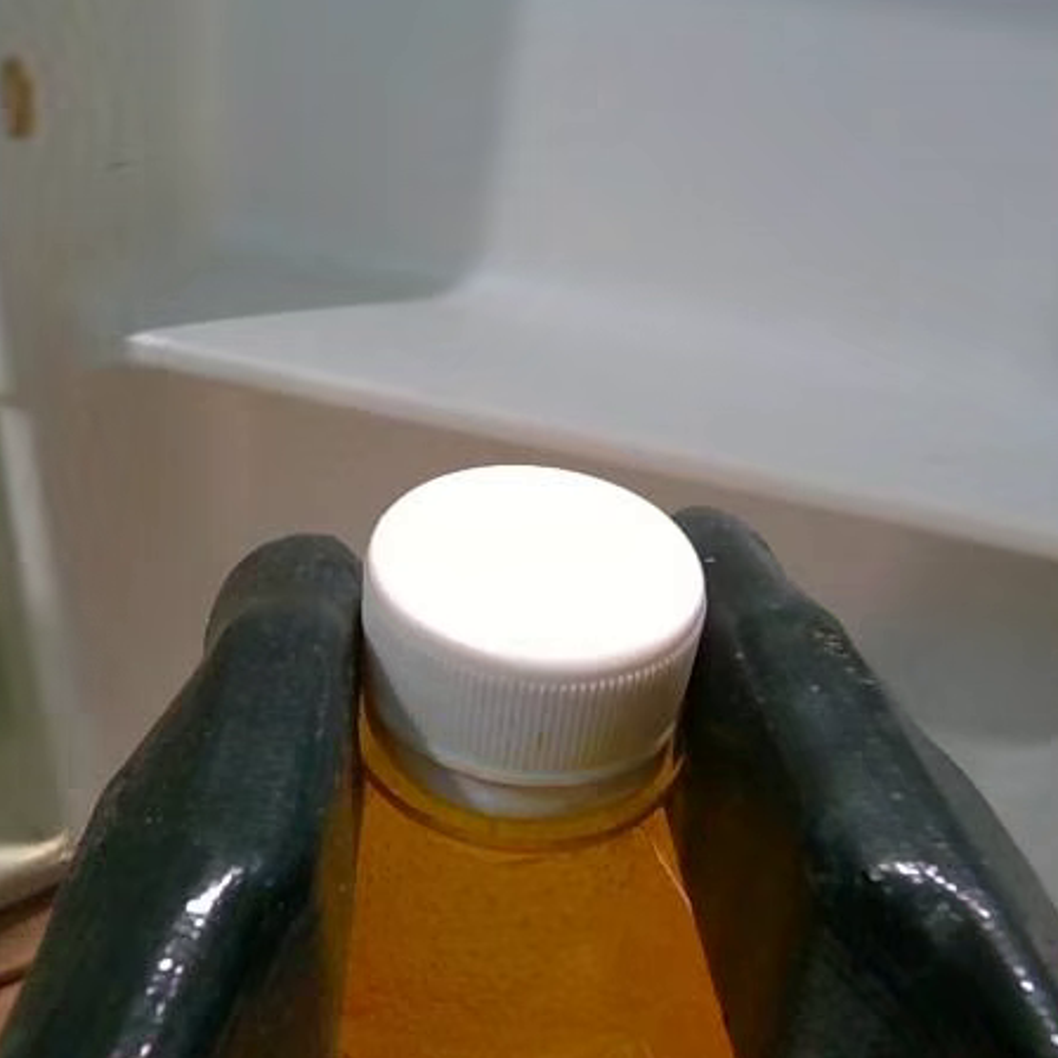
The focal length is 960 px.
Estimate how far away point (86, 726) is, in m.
0.42
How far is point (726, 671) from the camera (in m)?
0.07
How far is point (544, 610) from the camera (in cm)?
7.2
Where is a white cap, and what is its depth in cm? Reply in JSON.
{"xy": [532, 596], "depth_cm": 7.3}
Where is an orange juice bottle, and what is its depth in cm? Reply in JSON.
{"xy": [527, 950], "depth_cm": 8.2}
